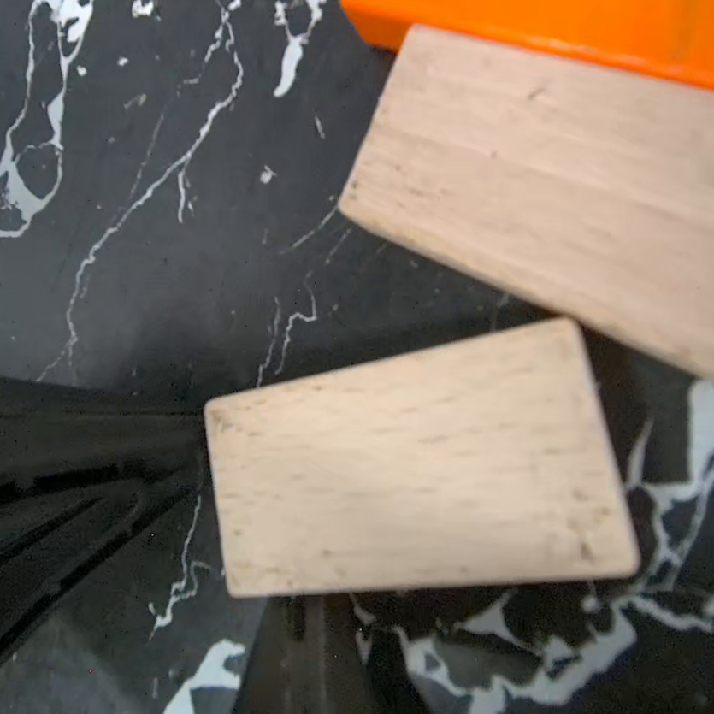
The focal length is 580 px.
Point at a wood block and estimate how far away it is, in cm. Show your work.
Position in the image: (422, 469)
Edge pixels: (221, 529), (609, 443)
Size in pixels = sqrt((609 - 221)**2 + (529 - 443)**2) = 397 px
True size ~ 5.5 cm
Distance from the camera = focal length * true size / size in pixels = 580 * 5.5 / 397 = 8.0 cm
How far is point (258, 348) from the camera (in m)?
0.108
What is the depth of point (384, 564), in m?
0.077
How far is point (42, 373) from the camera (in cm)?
13.5
